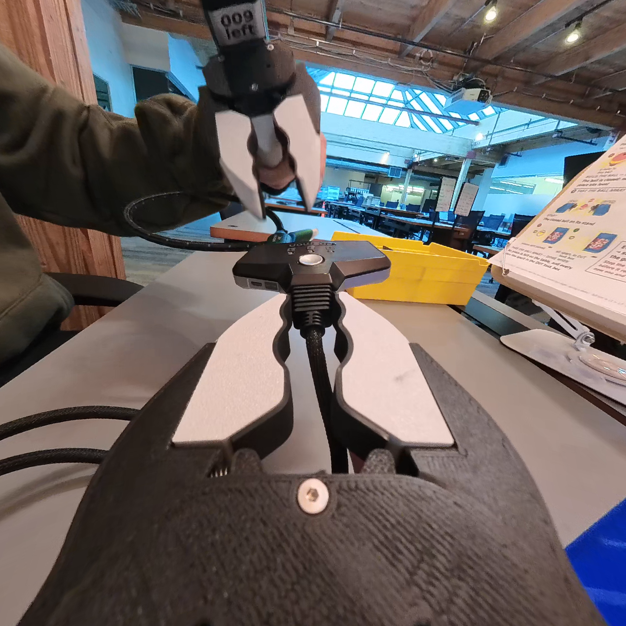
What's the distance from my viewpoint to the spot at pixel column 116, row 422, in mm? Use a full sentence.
Relative to the camera, the spot at pixel column 116, row 422 sits at a depth of 197 mm.
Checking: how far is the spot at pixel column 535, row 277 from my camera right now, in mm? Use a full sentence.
From the lens, the spot at pixel column 535, row 277 is about 364 mm away.
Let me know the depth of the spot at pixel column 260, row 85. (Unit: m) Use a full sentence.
In camera coordinates, the spot at pixel column 260, row 85 has a depth of 0.204 m.
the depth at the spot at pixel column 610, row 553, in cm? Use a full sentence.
Relative to the camera, the spot at pixel column 610, row 553 sits at a depth of 9.3 cm.
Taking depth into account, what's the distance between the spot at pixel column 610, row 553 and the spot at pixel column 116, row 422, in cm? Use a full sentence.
The segment joining the spot at pixel column 610, row 553 and the spot at pixel column 116, row 422 has a length of 27.4 cm.
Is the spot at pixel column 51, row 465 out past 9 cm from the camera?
Yes.
